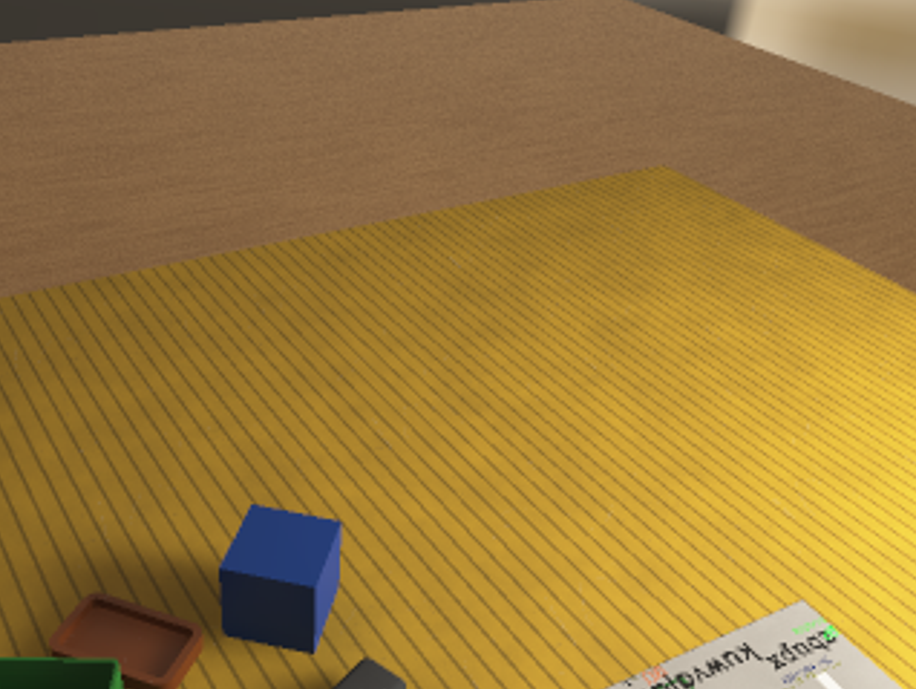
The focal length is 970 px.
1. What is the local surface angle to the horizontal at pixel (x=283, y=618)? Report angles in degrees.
90
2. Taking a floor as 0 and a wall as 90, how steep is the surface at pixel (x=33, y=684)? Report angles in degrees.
90
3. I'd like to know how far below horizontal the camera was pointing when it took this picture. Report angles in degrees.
32
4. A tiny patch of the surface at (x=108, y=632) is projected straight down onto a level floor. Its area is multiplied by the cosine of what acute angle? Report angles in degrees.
0
